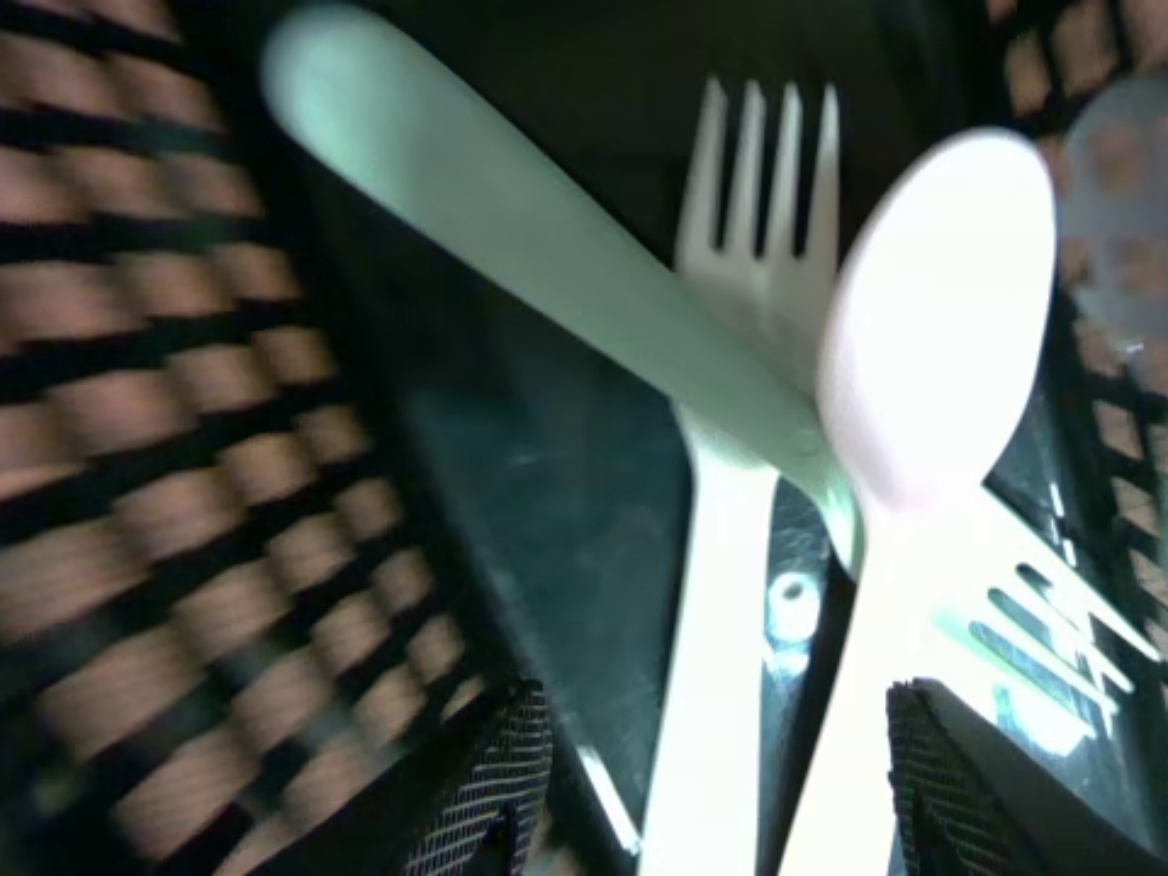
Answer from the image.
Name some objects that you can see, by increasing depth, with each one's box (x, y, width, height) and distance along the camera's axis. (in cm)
- pale green plastic knife: [263, 5, 598, 564], 11.5 cm
- white plastic fork: [640, 80, 199, 796], 14.6 cm

